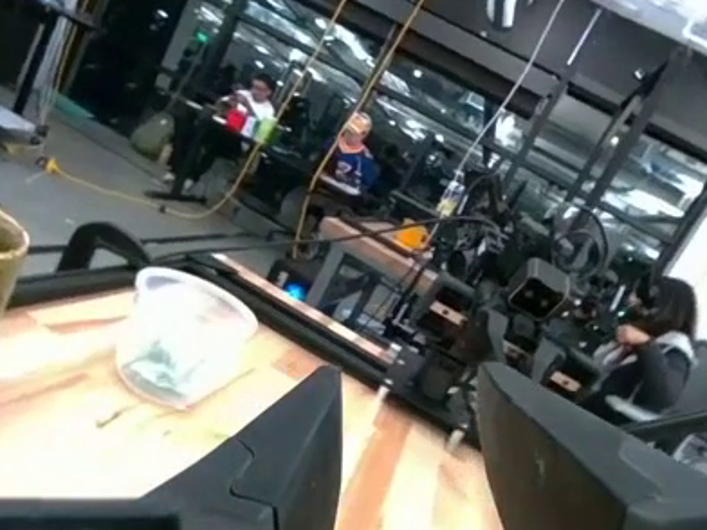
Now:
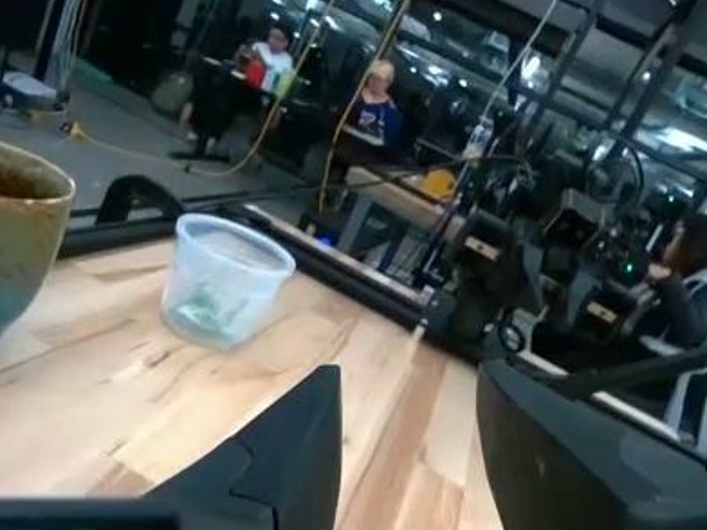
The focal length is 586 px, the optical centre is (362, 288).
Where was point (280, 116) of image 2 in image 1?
[259, 161]
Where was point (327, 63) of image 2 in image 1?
[308, 112]
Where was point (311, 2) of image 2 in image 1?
[295, 54]
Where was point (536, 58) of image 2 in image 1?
[510, 119]
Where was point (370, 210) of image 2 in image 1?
[342, 260]
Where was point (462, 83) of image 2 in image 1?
[439, 138]
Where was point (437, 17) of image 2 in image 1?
[417, 74]
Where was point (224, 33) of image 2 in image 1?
[209, 78]
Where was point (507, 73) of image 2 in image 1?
[482, 131]
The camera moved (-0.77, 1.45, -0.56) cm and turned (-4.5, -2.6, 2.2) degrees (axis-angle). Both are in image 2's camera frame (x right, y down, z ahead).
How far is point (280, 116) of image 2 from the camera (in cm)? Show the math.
Match in image 1: (259, 161)
Lens distortion: small
With the camera's turn undone = (259, 161) rotated by (4.5, 2.6, -2.2) degrees = (279, 117)
Shift in x = 279 - 280 = -1 px, too small to triangulate
Depth ≈ 437.3 cm
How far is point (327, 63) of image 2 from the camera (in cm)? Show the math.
Match in image 1: (308, 112)
Lens distortion: small
With the camera's turn undone = (308, 112) rotated by (4.5, 2.6, -2.2) degrees = (326, 63)
Shift in x = 326 - 327 = -1 px, too small to triangulate
Depth ≈ 447.5 cm
